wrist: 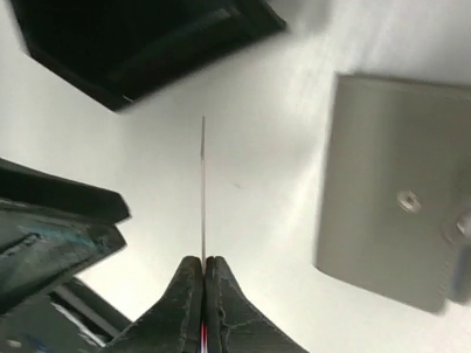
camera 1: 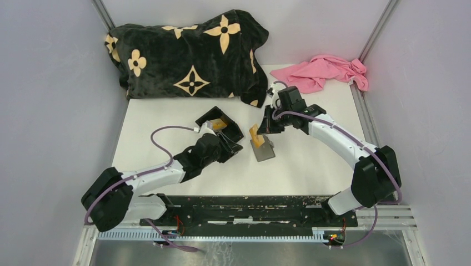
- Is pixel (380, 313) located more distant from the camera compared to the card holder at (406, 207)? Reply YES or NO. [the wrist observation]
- YES
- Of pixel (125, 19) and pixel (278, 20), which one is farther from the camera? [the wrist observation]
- pixel (125, 19)
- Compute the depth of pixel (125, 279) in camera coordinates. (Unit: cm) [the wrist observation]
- 38.3 centimeters
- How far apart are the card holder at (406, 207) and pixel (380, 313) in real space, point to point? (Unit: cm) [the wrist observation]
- 7.4 centimeters
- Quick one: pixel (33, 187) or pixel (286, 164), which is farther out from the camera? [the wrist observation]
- pixel (286, 164)
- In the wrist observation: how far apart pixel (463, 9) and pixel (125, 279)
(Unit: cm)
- 28.4 centimeters
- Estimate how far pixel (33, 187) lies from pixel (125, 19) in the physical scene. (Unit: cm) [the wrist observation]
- 13.7 centimeters
